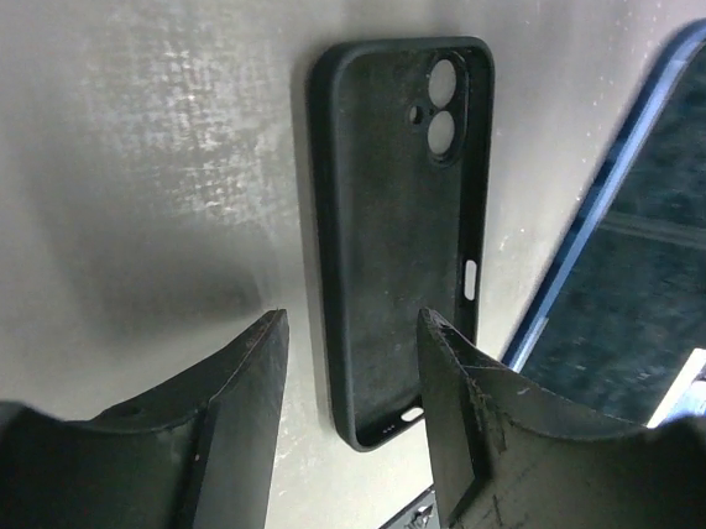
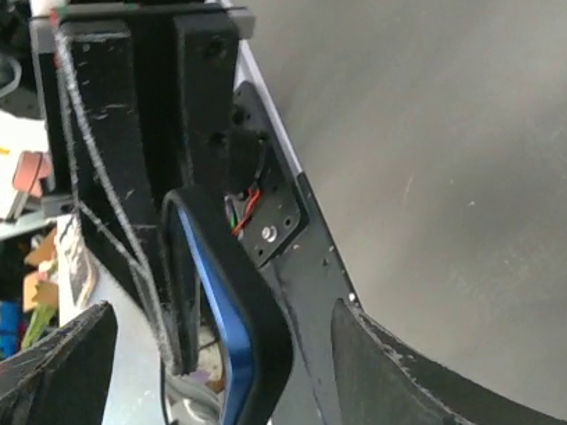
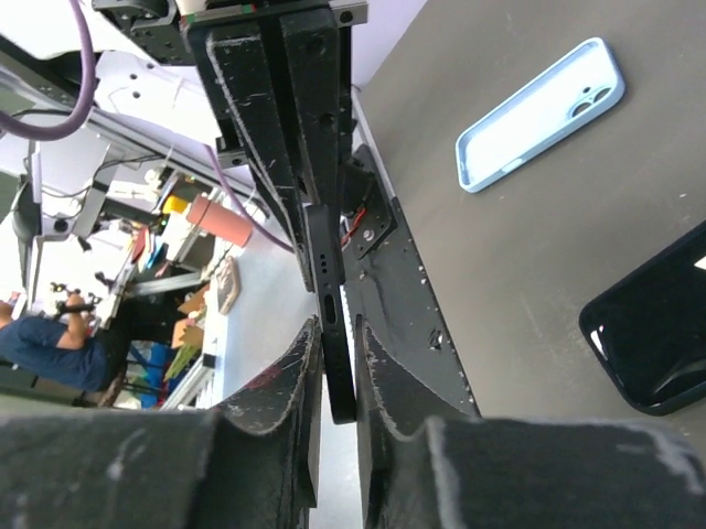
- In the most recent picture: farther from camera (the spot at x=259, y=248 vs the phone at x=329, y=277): The spot at x=259, y=248.
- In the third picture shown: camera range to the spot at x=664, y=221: 26 cm.
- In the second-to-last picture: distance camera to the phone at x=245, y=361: 14 cm.
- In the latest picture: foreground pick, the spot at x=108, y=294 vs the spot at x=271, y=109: The spot at x=271, y=109.
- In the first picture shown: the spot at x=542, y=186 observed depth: 24 cm.
